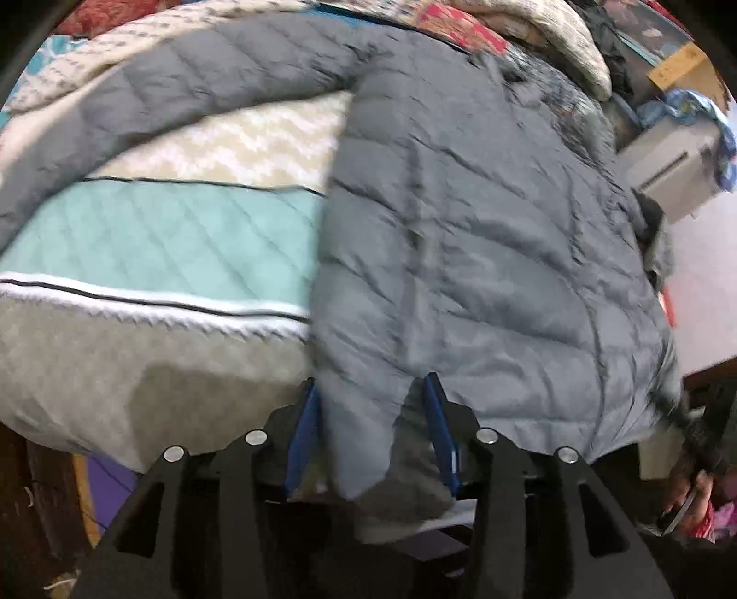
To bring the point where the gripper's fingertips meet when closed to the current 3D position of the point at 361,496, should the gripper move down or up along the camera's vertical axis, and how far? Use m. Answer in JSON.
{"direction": "down", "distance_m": 0.042}

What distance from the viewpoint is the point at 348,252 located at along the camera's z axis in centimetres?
13.0

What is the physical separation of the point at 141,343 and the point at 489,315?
0.187 m

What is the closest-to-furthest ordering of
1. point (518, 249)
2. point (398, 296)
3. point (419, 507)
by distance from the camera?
1. point (419, 507)
2. point (398, 296)
3. point (518, 249)

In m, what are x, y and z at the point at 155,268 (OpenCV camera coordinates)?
(-0.118, -0.022, 0.123)

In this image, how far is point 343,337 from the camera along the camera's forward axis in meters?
0.117

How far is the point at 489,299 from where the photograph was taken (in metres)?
0.140

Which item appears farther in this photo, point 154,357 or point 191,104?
point 191,104

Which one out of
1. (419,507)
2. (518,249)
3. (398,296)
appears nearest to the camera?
(419,507)

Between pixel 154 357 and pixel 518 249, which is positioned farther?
pixel 518 249

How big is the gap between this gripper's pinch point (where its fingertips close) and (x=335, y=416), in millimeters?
29

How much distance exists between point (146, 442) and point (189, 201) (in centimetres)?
14.2

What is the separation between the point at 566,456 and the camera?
54 millimetres

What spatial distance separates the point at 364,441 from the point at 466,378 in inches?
2.25

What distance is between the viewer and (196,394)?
0.115m

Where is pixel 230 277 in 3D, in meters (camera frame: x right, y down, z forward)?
(-0.073, -0.016, 0.137)

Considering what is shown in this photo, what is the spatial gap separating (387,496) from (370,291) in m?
0.089

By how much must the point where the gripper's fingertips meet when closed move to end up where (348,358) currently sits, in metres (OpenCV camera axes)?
(-0.008, -0.014, -0.017)

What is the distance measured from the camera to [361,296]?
0.124 m

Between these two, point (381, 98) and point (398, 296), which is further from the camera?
point (381, 98)

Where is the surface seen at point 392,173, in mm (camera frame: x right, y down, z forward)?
(14, -76, 147)

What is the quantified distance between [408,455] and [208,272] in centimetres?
13.3

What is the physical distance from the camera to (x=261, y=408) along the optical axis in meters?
0.123

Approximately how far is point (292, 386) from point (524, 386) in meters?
0.121

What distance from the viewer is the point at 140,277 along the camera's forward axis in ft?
0.385

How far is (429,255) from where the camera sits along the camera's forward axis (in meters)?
0.135

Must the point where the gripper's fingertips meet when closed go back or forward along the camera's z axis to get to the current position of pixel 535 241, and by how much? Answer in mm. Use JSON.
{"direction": "forward", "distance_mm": 33}
